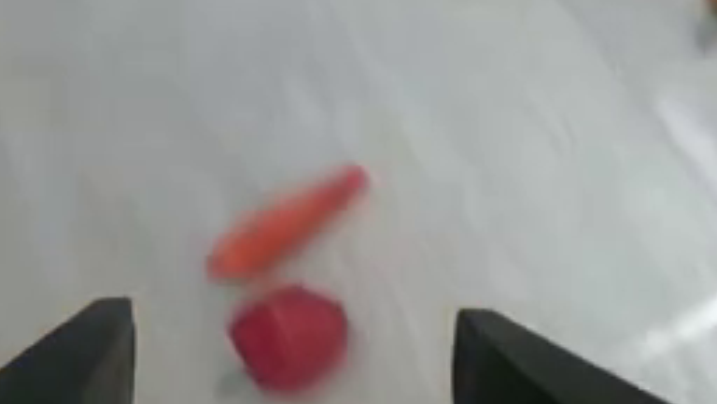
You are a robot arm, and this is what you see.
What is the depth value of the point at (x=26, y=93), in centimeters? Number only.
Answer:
35.2
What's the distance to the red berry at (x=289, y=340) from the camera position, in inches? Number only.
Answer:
10.6
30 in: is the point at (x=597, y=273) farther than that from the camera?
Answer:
no
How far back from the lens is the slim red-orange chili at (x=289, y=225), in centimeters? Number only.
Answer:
29.3
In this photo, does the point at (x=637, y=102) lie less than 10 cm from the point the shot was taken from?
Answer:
no
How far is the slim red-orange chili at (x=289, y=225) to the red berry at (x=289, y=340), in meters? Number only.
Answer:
0.041
